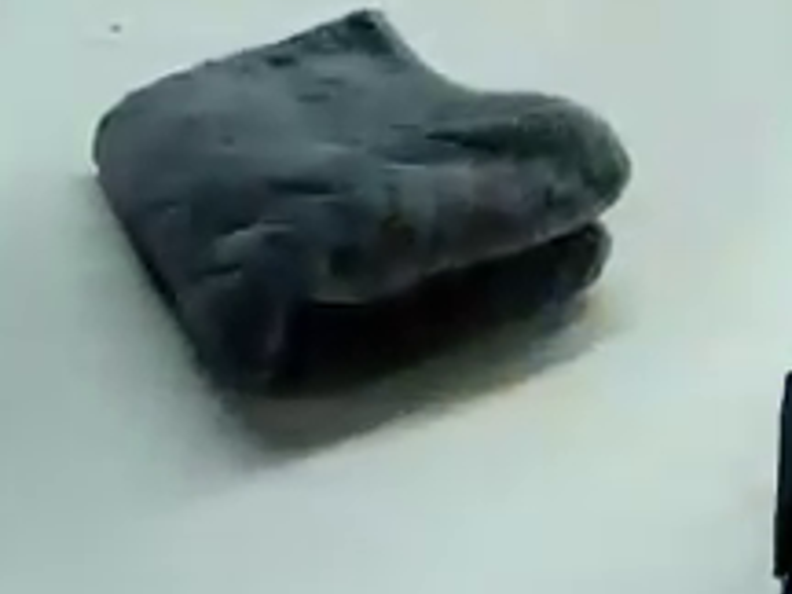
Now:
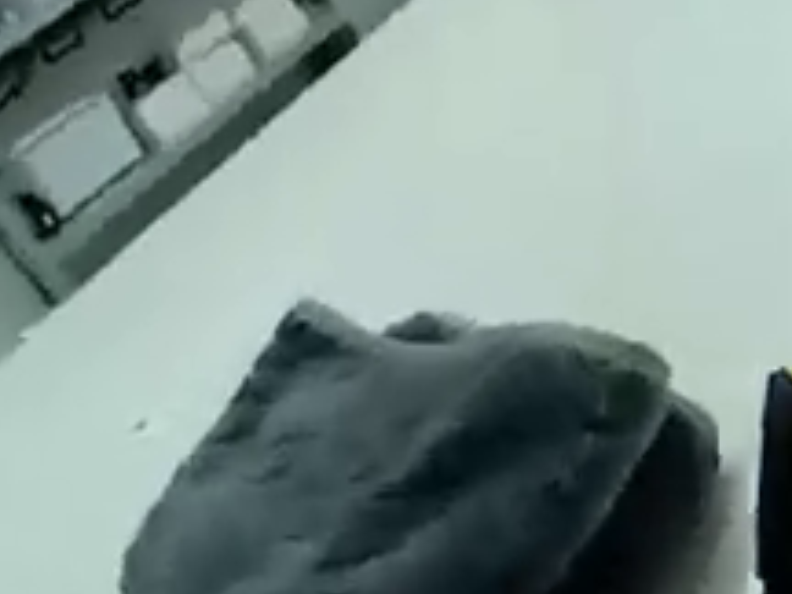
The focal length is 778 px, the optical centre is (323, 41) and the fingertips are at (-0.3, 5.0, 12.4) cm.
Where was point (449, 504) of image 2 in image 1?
[484, 160]
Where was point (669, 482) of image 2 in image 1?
[572, 257]
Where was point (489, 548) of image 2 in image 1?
[502, 197]
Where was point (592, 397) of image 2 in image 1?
[594, 161]
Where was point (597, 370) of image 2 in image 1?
[606, 149]
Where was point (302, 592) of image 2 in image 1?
[359, 160]
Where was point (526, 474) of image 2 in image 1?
[539, 172]
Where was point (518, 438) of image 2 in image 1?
[545, 150]
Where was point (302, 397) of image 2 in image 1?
[350, 66]
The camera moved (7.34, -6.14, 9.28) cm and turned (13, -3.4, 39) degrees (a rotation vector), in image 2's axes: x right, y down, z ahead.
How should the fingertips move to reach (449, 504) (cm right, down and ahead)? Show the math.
Same point in image 1: (484, 160)
Lens distortion: too large to triangulate
Depth by eye ≈ 15.3 cm
Right of the camera ≈ 2.9 cm
Down from the camera ≈ 10.5 cm
Offset = (right, down, depth) − fingertips = (2.9, 10.5, 15.3) − (-0.3, 5.0, 12.4) = (3.2, 5.5, 2.9) cm
Would closing now pinch that exact spot? no
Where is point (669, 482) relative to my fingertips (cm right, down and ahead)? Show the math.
Same point in image 1: (572, 257)
Lens distortion: too large to triangulate
Depth by eye ≈ 16.9 cm
Right of the camera ≈ 9.3 cm
Down from the camera ≈ 11.8 cm
Offset = (right, down, depth) − fingertips = (9.3, 11.8, 16.9) − (-0.3, 5.0, 12.4) = (9.6, 6.8, 4.5) cm
Would closing now pinch that exact spot? no
